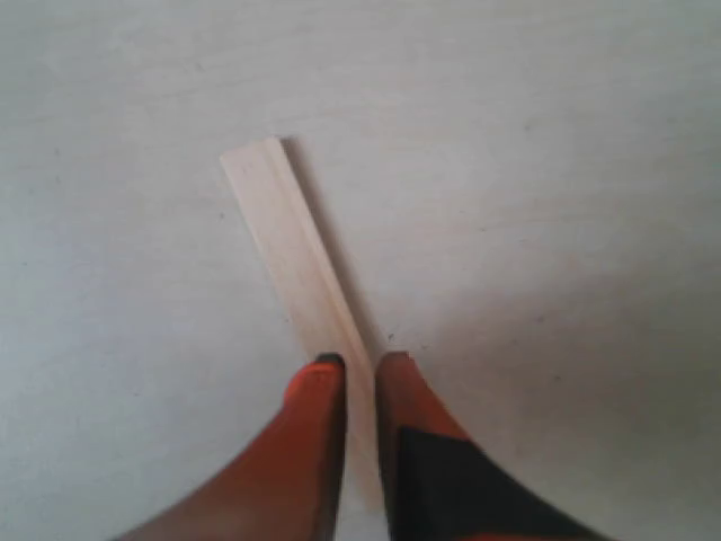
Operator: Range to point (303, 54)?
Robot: 6.6 in
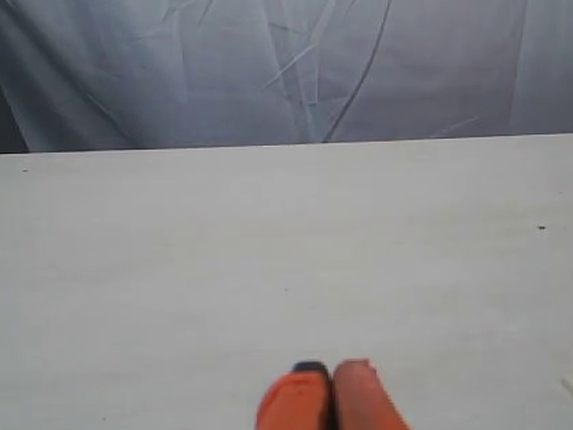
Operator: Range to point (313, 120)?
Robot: 33.3 in
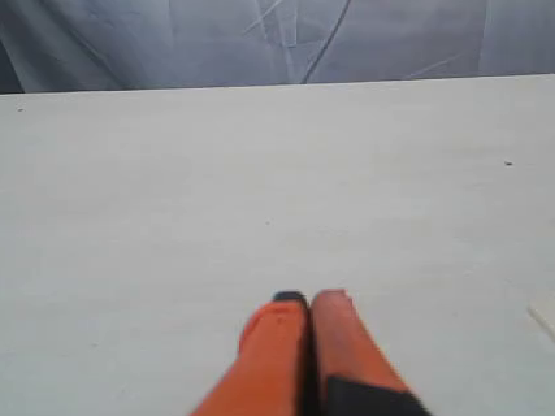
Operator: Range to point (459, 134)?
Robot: 23.1 in
